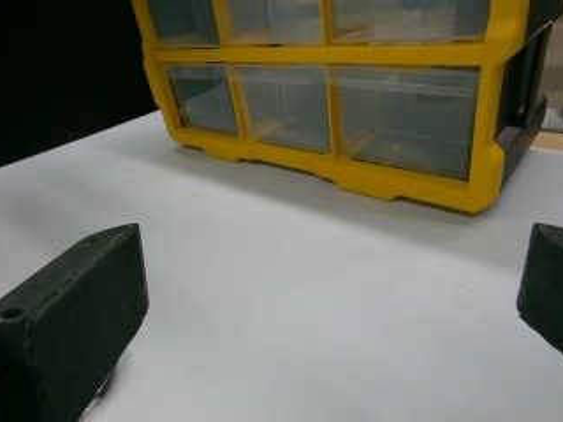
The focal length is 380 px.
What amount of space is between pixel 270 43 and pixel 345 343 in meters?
0.259

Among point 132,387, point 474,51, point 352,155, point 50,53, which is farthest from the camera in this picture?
point 50,53

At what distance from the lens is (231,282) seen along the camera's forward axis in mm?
259

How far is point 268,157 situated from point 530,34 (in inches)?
9.53

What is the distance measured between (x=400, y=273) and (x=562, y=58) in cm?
79.2

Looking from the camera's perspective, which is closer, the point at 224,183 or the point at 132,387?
the point at 132,387

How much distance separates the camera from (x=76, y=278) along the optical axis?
0.071 metres

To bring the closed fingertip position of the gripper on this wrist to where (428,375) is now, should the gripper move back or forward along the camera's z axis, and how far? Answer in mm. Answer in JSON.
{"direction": "forward", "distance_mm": 65}

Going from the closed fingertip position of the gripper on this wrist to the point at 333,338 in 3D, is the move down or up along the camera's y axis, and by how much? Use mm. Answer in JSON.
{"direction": "down", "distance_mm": 62}

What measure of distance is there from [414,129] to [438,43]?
6.4 cm

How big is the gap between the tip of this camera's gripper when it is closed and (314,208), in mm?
211

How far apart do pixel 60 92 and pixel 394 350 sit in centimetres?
97.1

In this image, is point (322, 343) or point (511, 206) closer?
point (322, 343)

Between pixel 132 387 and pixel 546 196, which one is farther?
pixel 546 196

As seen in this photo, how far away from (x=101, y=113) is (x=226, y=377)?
3.088 feet

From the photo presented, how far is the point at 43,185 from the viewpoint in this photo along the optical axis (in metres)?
0.467

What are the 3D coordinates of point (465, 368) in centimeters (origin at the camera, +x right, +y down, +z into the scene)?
(8.7, 7.4, 17.6)

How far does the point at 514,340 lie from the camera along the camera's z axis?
0.604ft

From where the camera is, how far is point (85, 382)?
72 millimetres

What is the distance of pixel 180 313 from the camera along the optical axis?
24.1 centimetres

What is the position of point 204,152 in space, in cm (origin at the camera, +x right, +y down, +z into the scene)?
(-9.5, -7.3, 48.0)

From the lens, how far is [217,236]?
0.310 m

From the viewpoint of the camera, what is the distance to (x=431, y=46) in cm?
24.0

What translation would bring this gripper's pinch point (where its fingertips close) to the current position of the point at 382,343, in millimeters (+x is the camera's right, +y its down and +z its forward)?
(39, 63, 84)

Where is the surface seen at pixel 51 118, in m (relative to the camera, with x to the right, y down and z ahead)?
(-0.529, -0.213, 0.899)

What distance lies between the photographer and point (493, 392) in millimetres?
164

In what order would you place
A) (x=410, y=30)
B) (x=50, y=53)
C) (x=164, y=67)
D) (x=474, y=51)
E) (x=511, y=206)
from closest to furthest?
(x=474, y=51) → (x=410, y=30) → (x=511, y=206) → (x=164, y=67) → (x=50, y=53)
